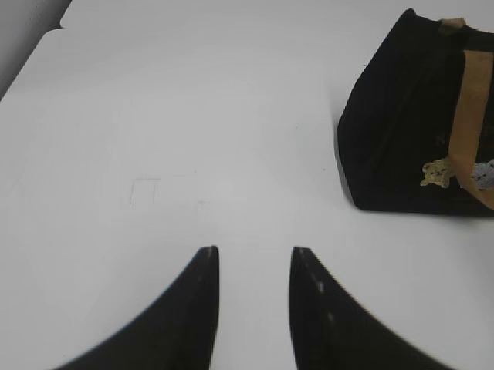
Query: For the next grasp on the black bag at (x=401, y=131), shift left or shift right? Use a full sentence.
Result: To bring the tool in line with the black bag at (x=401, y=131), nudge it right.
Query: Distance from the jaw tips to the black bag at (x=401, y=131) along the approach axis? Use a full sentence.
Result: The remaining forward travel before the fingers are even with the black bag at (x=401, y=131) is 0.249 m.
